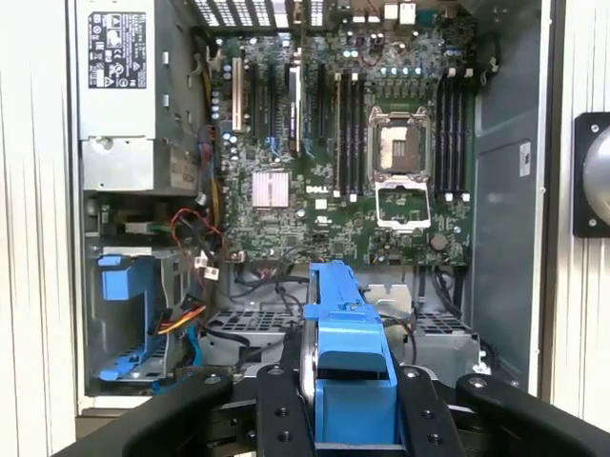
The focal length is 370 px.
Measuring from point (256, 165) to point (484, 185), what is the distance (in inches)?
10.69

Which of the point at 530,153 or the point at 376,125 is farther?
the point at 376,125

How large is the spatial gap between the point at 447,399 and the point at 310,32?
454mm

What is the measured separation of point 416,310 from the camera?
1.574ft

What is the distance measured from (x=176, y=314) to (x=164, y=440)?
11.59 inches

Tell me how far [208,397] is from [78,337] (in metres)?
0.299

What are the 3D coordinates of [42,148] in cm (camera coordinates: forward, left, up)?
(48.3, 34.6, 10.8)

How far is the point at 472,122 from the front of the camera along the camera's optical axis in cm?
45.6

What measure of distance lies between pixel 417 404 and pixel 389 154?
40.0cm

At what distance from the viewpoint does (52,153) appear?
483 millimetres

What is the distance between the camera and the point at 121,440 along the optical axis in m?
0.075

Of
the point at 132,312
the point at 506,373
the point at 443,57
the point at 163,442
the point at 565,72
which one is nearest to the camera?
the point at 163,442

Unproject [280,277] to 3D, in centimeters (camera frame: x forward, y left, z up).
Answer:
(46.7, 3.3, -5.9)

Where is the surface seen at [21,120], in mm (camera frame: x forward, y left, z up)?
(481, 372, 144)

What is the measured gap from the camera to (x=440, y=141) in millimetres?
456

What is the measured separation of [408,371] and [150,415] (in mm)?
66

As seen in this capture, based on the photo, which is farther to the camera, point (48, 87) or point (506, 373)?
point (48, 87)

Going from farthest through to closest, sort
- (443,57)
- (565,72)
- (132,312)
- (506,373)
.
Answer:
(443,57), (132,312), (506,373), (565,72)

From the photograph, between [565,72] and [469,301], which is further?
[469,301]

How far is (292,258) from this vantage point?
1.541 feet

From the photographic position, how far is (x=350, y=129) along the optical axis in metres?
0.456

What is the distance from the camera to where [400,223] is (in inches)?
18.23

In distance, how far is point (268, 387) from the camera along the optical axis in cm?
9.3
